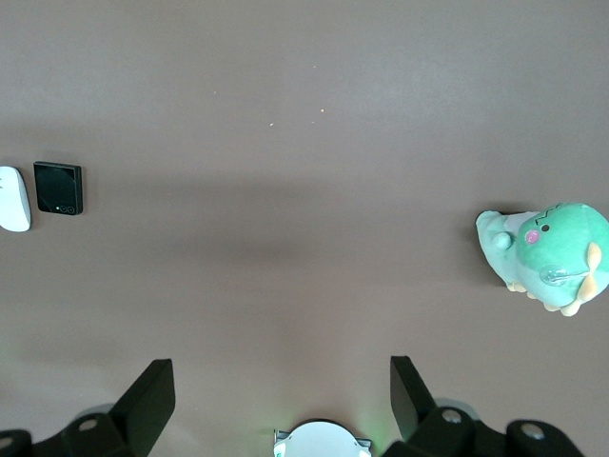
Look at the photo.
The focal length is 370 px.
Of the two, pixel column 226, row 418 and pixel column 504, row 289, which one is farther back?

Pixel column 226, row 418, it's more distant.

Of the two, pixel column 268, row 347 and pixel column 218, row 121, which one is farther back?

Pixel column 268, row 347, it's more distant.

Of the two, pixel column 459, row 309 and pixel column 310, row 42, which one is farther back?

Pixel column 459, row 309, it's more distant.

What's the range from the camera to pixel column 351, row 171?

576 millimeters.

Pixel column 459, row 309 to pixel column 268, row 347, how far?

About 343 millimeters, straight-line.

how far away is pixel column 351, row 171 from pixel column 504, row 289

It's about 322 millimeters.

